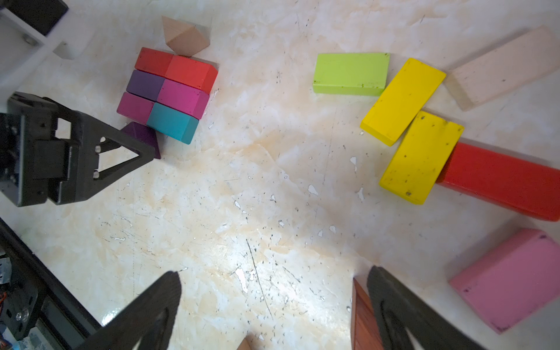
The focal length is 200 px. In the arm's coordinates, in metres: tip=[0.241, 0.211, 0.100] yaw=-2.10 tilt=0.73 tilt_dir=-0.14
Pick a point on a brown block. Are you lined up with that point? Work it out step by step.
Brown block: pixel (362, 318)
Going straight down, the gripper lands at: (305, 249)
Error right in the picture ≈ 0.042 m
Error up in the picture ≈ -0.034 m
Picture right, in the arm's axes = (cos(yaw), sin(yaw)) = (cos(-2.10), sin(-2.10)) = (-0.505, -0.863)
Picture up, in the arm's axes = (-sin(yaw), cos(yaw)) = (0.863, -0.505)
Move = error right × picture right + error up × picture up = 0.042 × (-0.505, -0.863) + (-0.034) × (0.863, -0.505) = (-0.051, -0.019) m
Goal = tip + move = (0.241, 0.211) + (-0.051, -0.019) = (0.190, 0.192) m
Length of the move = √((-0.051)² + (-0.019)²) = 0.054 m
Lined up (within 0.02 m)? 0.054 ≥ 0.02, so no
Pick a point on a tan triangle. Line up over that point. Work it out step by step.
Tan triangle: pixel (184, 38)
Going straight down, the gripper lands at: (305, 249)
Error right in the picture ≈ -0.130 m
Error up in the picture ≈ 0.214 m
Picture right, in the arm's axes = (cos(yaw), sin(yaw)) = (cos(-2.10), sin(-2.10)) = (-0.505, -0.863)
Picture up, in the arm's axes = (-sin(yaw), cos(yaw)) = (0.863, -0.505)
Move = error right × picture right + error up × picture up = -0.130 × (-0.505, -0.863) + 0.214 × (0.863, -0.505) = (0.250, 0.004) m
Goal = tip + move = (0.241, 0.211) + (0.250, 0.004) = (0.491, 0.215) m
Length of the move = √(0.250² + 0.004²) = 0.250 m
Lined up before moving (within 0.02 m)? 0.250 ≥ 0.02, so no
